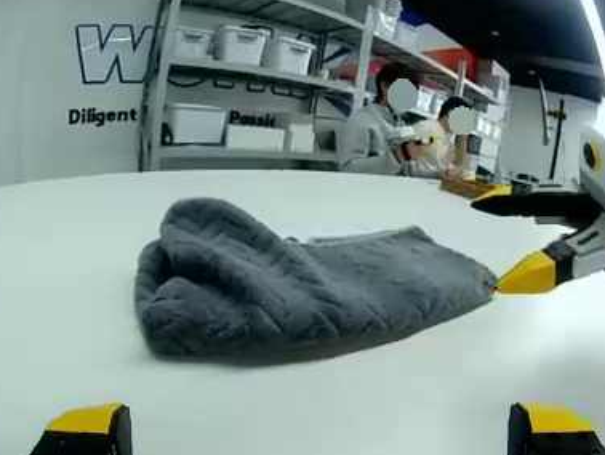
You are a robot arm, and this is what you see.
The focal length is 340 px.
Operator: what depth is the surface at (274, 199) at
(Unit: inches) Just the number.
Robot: 27.5
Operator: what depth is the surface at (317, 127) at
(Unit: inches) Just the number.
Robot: 119.1
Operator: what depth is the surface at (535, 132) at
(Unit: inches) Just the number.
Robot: 189.1
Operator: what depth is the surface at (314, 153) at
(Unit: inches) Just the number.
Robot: 104.7
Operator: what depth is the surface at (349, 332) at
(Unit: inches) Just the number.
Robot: 9.5
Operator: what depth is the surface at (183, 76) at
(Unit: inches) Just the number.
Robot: 91.5
